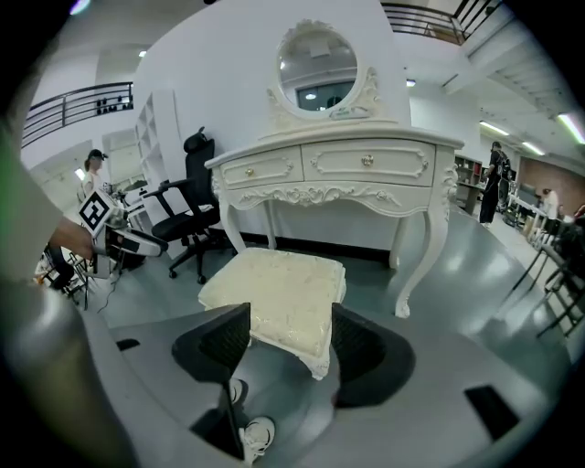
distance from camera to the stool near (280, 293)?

around 292mm

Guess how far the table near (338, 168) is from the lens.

around 378mm

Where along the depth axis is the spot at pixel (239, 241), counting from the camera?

around 795mm

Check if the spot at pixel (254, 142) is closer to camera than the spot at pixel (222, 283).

nope

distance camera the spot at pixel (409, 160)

around 266mm

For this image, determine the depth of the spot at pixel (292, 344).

around 209mm

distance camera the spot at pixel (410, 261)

around 818mm

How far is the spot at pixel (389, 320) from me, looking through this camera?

around 57mm

